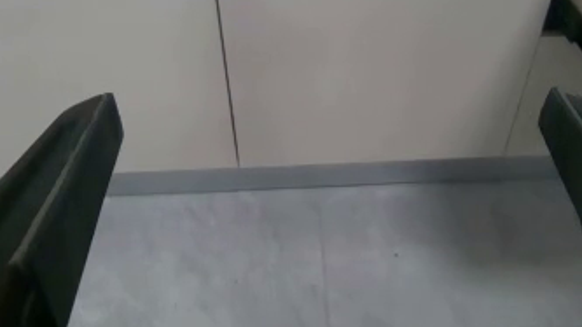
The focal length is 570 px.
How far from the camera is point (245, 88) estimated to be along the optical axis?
2.583ft

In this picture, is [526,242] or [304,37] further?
[526,242]

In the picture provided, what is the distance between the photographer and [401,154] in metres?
0.892

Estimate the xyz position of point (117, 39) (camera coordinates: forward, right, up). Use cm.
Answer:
(71.9, -22.3, 15.9)

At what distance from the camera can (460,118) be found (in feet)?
2.762

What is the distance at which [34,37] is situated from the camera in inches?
27.99

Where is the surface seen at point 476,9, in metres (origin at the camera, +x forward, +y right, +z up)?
(0.706, 0.233, 0.195)

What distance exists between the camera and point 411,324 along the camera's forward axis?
82.3 centimetres

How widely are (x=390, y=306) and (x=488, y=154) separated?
28.4 centimetres

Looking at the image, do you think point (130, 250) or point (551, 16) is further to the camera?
point (130, 250)

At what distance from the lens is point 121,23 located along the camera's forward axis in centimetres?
70.2

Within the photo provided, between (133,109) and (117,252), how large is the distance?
26.1 centimetres

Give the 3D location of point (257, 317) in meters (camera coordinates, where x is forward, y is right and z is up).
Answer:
(0.840, -0.049, -0.224)

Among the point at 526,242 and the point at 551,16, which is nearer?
the point at 551,16

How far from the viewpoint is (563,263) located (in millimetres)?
885

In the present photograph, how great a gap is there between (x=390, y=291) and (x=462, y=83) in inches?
12.82

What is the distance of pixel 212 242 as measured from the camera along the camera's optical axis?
942 millimetres

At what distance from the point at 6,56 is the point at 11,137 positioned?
0.146m

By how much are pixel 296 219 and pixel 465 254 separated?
11.03 inches

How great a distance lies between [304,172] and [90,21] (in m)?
0.451

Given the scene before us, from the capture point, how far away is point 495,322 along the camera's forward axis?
0.820 m
